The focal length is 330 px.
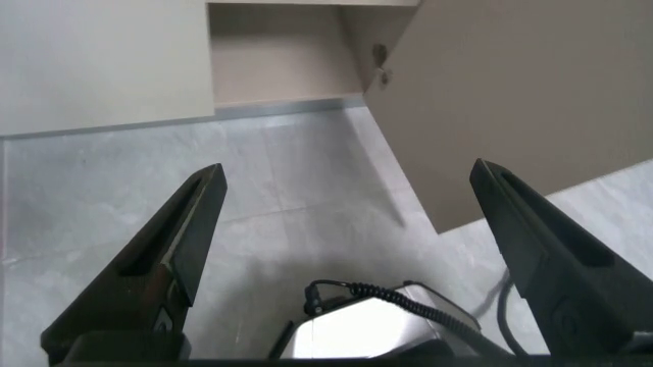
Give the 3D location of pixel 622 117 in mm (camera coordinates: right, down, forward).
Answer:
(365, -84, 402)

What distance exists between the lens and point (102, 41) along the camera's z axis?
0.468 metres

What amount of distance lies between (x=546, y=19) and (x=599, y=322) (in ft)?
1.656

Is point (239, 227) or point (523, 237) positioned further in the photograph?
point (239, 227)

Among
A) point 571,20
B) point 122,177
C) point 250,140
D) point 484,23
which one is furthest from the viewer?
point 250,140

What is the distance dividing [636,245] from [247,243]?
1256 mm

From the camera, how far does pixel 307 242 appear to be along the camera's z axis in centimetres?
81.8

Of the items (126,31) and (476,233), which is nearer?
(126,31)

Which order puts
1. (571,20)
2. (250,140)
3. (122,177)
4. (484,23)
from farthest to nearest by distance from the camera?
(250,140), (122,177), (484,23), (571,20)

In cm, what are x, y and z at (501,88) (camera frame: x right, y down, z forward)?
(28.0, -15.6, 52.4)

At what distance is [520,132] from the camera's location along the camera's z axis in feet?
1.709

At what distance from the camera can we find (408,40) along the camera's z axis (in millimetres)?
664

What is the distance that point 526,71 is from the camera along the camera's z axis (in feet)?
1.582

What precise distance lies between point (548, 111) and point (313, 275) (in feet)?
1.875

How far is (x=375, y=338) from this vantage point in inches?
21.42

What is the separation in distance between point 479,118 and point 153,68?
0.559m

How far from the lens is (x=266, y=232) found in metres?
0.797

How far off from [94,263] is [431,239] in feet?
2.628

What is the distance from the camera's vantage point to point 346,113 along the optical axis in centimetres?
96.8

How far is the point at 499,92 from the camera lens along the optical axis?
530 mm

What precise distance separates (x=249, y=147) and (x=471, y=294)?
0.708 metres

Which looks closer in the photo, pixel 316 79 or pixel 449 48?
pixel 449 48

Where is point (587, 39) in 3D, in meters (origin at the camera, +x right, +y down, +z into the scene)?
(0.325, -0.182, 0.406)
